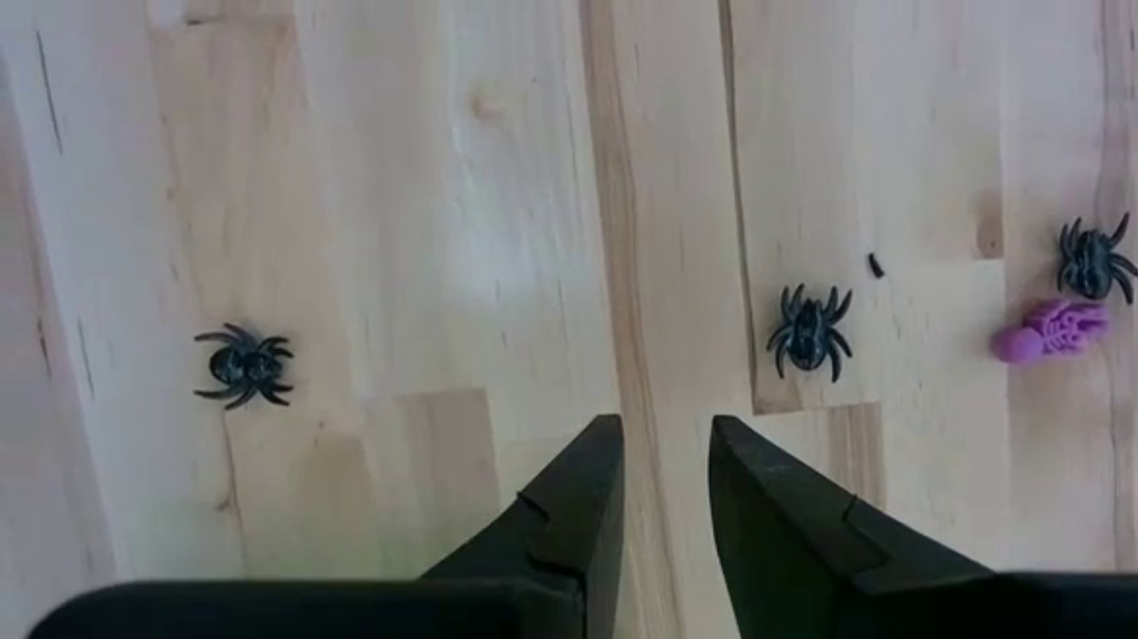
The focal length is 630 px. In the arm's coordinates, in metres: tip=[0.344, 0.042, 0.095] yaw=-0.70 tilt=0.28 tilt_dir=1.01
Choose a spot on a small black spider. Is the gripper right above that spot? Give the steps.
Small black spider: at (244, 365)
Where the gripper would land: (660, 376)
Offset right in the picture ~ -0.134 m
Offset up in the picture ~ 0.004 m
Picture right, in the arm's axes = (cos(yaw), sin(yaw)) = (cos(-0.70), sin(-0.70)) = (0.765, -0.644)
Picture up, in the arm's axes = (-sin(yaw), cos(yaw)) = (0.644, 0.765)
Move = offset right * picture right + offset up * picture up = -0.134 * (0.765, -0.644) + 0.004 * (0.644, 0.765) = (-0.100, 0.089) m
Goal = tip + move = (0.344, 0.042) + (-0.100, 0.089) = (0.244, 0.131) m
Distance to move = sqrt((-0.100)**2 + 0.089**2) = 0.134 m
Lined up (within 0.02 m)? 0.134 >= 0.02, so no
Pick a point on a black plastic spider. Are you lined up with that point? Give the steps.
Black plastic spider: at (1094, 267)
Where the gripper would land: (660, 376)
Offset right in the picture ~ 0.141 m
Offset up in the picture ~ 0.036 m
Picture right, in the arm's axes = (cos(yaw), sin(yaw)) = (cos(-0.70), sin(-0.70)) = (0.765, -0.644)
Picture up, in the arm's axes = (-sin(yaw), cos(yaw)) = (0.644, 0.765)
Move = offset right * picture right + offset up * picture up = 0.141 * (0.765, -0.644) + 0.036 * (0.644, 0.765) = (0.131, -0.063) m
Goal = tip + move = (0.344, 0.042) + (0.131, -0.063) = (0.475, -0.021) m
Distance to move = sqrt(0.131**2 + (-0.063)**2) = 0.145 m
Lined up (within 0.02 m)? 0.145 >= 0.02, so no
